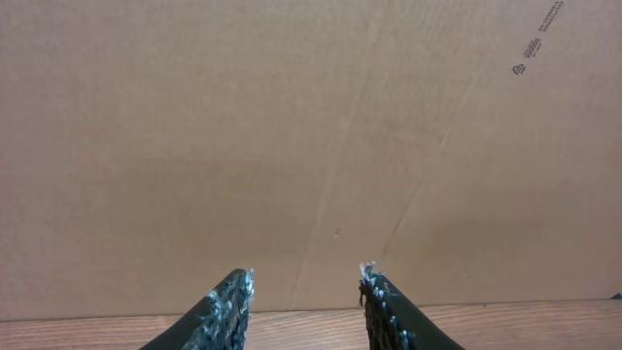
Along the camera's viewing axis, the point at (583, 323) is 72.3 cm out.
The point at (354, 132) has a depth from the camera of 38.5 cm.
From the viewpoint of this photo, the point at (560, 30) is 33.3 cm away.
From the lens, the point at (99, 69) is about 30.3 cm away.
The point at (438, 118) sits 38.5 cm from the camera.
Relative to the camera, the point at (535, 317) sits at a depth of 71.3 cm.
